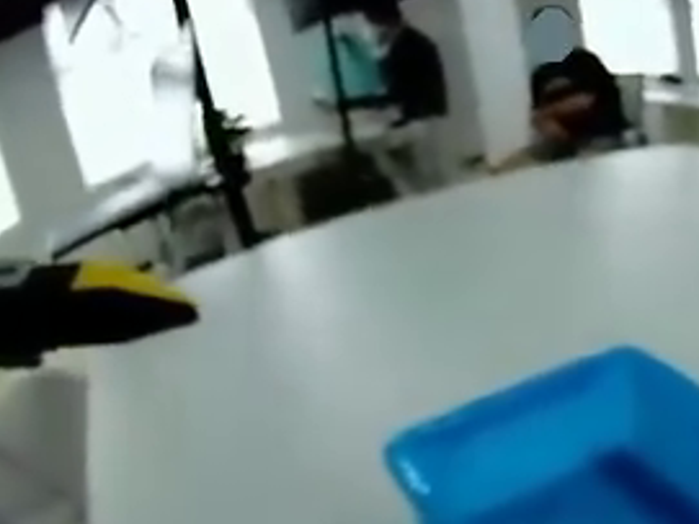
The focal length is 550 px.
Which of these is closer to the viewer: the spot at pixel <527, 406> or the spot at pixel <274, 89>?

The spot at pixel <527, 406>

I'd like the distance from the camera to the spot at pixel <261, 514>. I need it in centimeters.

24 cm

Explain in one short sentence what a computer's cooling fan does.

It moves air to carry heat away from the computer's parts.

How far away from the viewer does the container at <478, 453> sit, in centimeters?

20 cm

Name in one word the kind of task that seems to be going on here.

Manipulation

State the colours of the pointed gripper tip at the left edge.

Black and yellow

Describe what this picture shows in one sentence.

A blurry, tilted view over a white table shows a blue open container at the lower right, a gripper tip at the left, and two people in dark tops in a bright room behind.

